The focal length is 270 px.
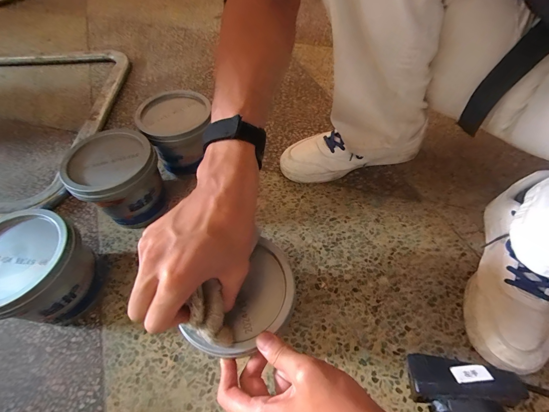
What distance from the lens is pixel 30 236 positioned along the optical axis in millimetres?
319

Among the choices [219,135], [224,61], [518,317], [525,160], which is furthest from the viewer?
[525,160]

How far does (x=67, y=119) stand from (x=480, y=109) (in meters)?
0.802

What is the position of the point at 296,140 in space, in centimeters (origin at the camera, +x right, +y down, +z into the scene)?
(4.7, -14.0, 57.0)

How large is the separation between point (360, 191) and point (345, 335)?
247mm

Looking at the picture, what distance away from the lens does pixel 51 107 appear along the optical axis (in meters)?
0.645

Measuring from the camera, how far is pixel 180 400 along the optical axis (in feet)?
1.027

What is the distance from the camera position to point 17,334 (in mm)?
358

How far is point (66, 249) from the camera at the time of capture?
0.999 ft

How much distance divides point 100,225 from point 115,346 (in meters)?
0.203

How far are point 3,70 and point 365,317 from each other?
3.573 feet

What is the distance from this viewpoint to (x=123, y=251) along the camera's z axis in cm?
42.4

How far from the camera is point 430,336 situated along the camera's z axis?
347mm

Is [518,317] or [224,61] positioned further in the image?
[518,317]

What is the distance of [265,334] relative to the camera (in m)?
0.244

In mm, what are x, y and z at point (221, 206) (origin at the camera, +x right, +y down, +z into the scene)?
(-45, 0, 225)

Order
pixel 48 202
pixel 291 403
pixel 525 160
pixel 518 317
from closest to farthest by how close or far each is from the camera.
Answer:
pixel 291 403 → pixel 518 317 → pixel 48 202 → pixel 525 160

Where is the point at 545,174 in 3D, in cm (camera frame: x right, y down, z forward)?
(36.8, -4.3, 36.3)

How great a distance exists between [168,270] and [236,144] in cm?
12.1

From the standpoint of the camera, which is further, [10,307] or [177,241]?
[10,307]

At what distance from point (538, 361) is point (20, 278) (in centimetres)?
58.0

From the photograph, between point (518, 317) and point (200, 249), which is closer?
point (200, 249)

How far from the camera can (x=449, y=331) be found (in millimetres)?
349
